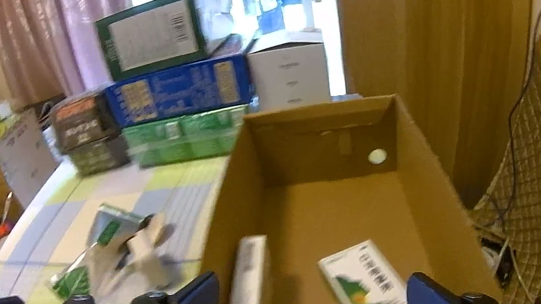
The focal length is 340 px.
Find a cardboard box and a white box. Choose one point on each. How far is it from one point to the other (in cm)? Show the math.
Cardboard box: at (216, 82), depth ≈ 53.8 cm
White box: at (287, 63), depth ≈ 53.7 cm
Gap in the image plane ≈ 12.3 cm
Depth gap = 53.8 - 53.7 = 0.1 cm
Distance = √(gap in the image plane² + depth gap²) = √(12.3² + 0.1²) = 12.3 cm
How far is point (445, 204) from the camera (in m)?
0.294
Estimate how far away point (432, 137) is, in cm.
85.3
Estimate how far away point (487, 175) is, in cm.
94.9
